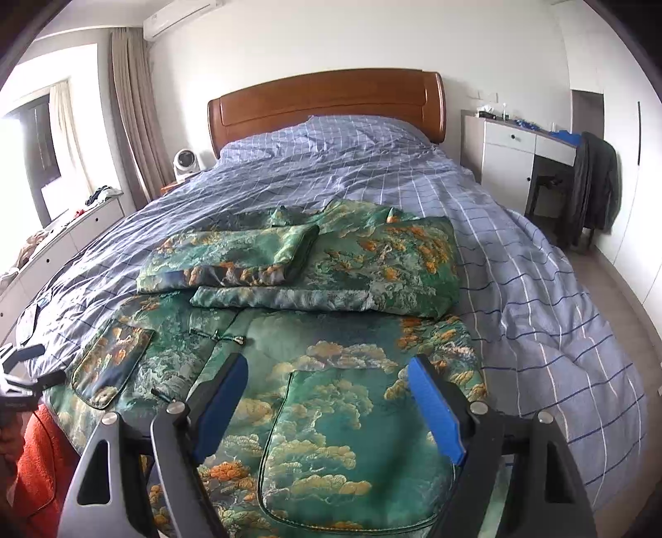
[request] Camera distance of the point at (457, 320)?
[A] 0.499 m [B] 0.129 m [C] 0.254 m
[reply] C
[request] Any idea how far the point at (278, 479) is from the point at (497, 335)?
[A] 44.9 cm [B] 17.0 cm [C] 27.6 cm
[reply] C
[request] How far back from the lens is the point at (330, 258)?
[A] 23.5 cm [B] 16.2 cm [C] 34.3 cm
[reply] C
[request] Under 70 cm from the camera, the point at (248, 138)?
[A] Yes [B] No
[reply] B
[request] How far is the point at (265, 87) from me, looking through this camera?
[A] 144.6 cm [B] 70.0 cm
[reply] A
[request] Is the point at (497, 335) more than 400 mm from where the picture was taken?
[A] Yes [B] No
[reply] B
